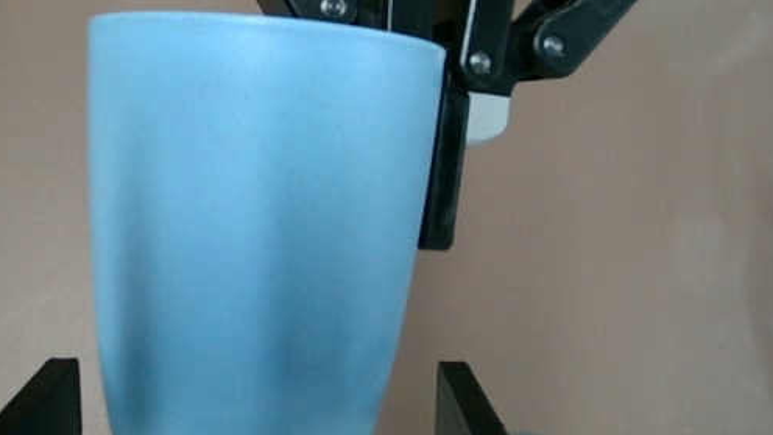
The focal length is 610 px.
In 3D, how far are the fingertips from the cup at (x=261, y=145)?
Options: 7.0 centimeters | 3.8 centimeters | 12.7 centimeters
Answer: 7.0 centimeters
